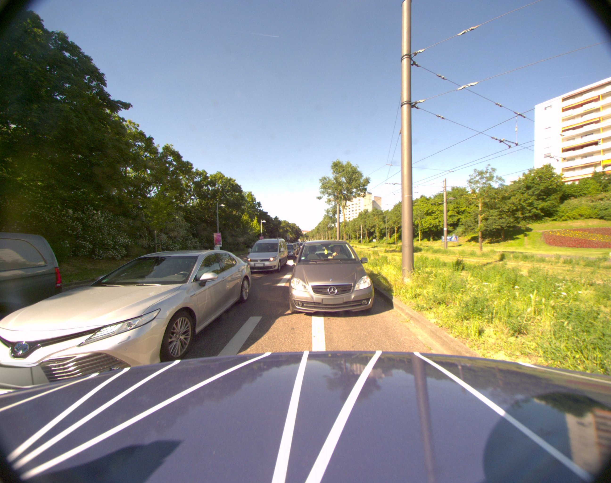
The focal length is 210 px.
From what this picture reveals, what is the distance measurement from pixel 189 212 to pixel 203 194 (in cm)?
316

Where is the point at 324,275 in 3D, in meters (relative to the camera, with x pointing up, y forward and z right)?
(-0.67, 4.57, 0.37)

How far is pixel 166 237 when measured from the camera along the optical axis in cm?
2168

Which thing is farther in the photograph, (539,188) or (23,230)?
(539,188)

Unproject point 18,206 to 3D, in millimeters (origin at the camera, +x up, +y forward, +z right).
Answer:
(2002, 11548, -15527)

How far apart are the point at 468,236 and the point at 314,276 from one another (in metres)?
49.9

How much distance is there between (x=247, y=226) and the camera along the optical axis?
40.5 m

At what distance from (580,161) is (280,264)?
293 ft

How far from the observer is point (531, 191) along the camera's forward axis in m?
35.4

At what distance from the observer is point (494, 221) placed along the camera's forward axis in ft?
105

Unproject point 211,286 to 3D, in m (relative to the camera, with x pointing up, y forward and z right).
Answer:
(-0.71, 3.57, -1.58)

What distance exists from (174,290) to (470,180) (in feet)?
78.5

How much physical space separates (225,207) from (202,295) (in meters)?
27.0

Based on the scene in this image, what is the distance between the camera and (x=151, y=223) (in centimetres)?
2059

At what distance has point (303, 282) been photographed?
14.6ft

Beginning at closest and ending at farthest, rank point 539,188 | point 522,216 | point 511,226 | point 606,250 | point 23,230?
1. point 23,230
2. point 606,250
3. point 511,226
4. point 539,188
5. point 522,216

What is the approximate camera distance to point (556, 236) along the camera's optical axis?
30.5 meters

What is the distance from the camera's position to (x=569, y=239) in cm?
2861

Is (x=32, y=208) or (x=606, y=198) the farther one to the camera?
(x=606, y=198)

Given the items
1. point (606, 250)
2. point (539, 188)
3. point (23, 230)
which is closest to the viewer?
point (23, 230)

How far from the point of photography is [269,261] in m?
10.5

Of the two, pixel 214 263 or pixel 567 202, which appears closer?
pixel 214 263

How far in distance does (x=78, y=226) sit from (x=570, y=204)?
6037cm
